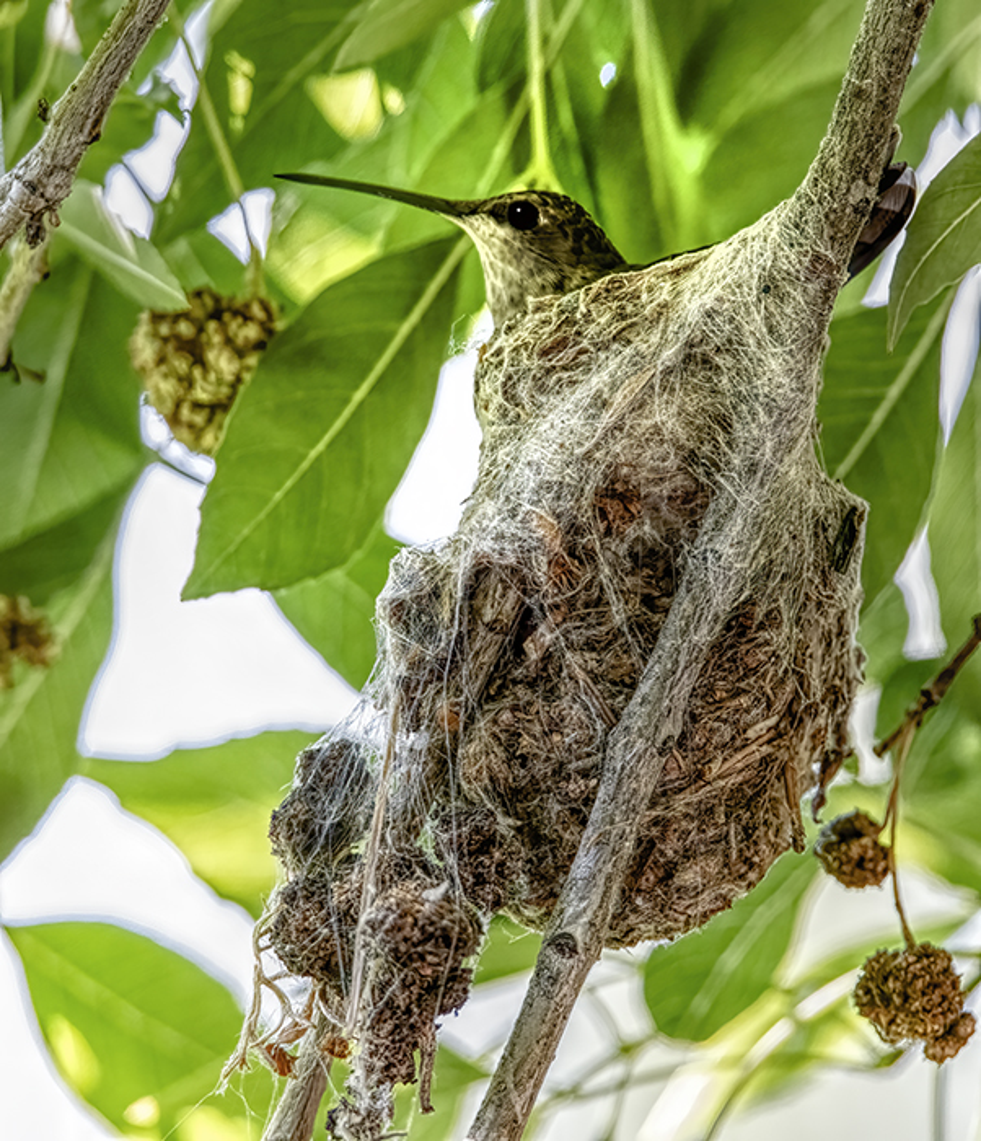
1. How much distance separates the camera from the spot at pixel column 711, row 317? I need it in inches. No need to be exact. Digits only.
8
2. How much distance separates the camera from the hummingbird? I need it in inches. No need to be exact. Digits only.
10
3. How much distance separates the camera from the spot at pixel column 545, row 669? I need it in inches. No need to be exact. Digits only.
8
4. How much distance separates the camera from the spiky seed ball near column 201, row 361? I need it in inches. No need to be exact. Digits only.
10
